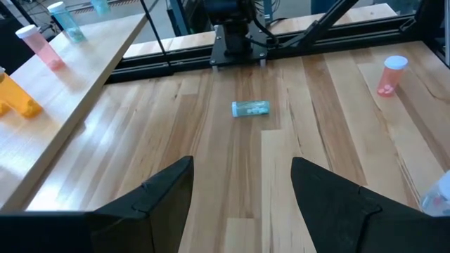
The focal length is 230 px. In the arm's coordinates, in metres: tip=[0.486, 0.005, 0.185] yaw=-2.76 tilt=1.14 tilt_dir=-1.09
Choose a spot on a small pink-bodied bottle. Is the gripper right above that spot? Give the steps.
Small pink-bodied bottle: pixel (396, 62)
Spot straight below the gripper: below the picture
Offset right in the picture: about 0.216 m
Offset up in the picture: about 0.238 m
Picture right, in the arm's axes = (cos(yaw), sin(yaw)) = (cos(-2.76), sin(-2.76)) = (-0.928, -0.372)
Picture up, in the arm's axes = (-sin(yaw), cos(yaw)) = (0.372, -0.928)
Move = offset right * picture right + offset up * picture up = 0.216 * (-0.928, -0.372) + 0.238 * (0.372, -0.928) = (-0.112, -0.301) m
Target = tip + move = (0.486, 0.005) + (-0.112, -0.301) = (0.374, -0.296) m
Distance to move = sqrt((-0.112)^2 + (-0.301)^2) = 0.321 m
Lined up (within 0.02 m)? 0.321 >= 0.02, so no
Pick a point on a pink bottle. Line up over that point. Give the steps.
Pink bottle: pixel (29, 34)
Spot straight below the gripper: below the picture
Offset right in the picture: about -0.312 m
Offset up in the picture: about 0.279 m
Picture right, in the arm's axes = (cos(yaw), sin(yaw)) = (cos(-2.76), sin(-2.76)) = (-0.928, -0.372)
Picture up, in the arm's axes = (-sin(yaw), cos(yaw)) = (0.372, -0.928)
Move = offset right * picture right + offset up * picture up = -0.312 * (-0.928, -0.372) + 0.279 * (0.372, -0.928) = (0.393, -0.143) m
Target = tip + move = (0.486, 0.005) + (0.393, -0.143) = (0.879, -0.138) m
Distance to move = sqrt(0.393^2 + (-0.143)^2) = 0.418 m
Lined up already (within 0.02 m)? 0.418 >= 0.02, so no
